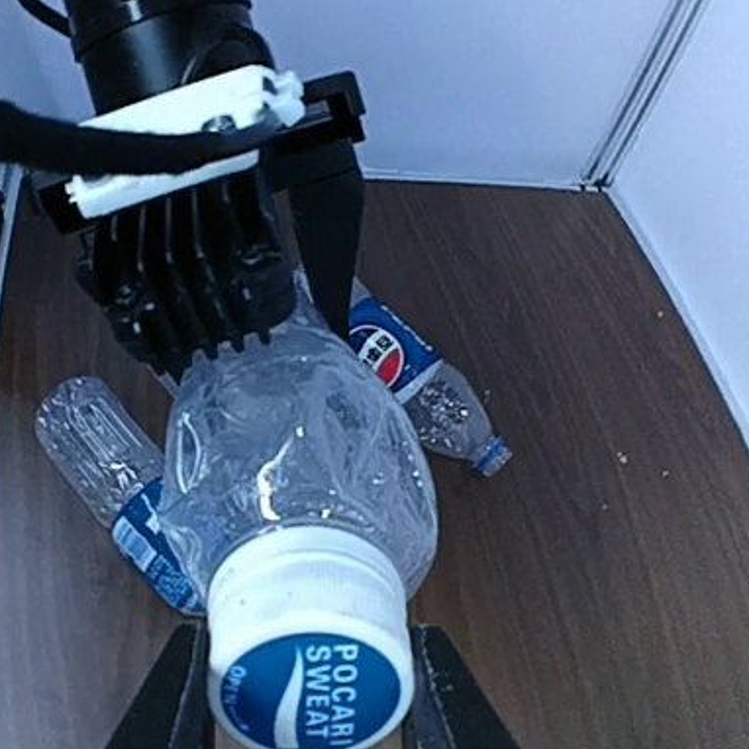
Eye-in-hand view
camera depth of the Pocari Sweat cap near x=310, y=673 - 7.7 centimetres.
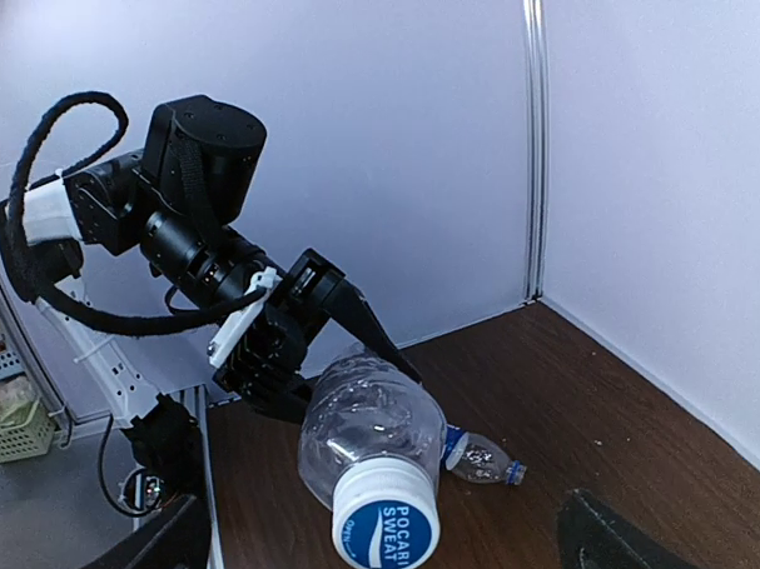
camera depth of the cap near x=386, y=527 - 10.6 centimetres.
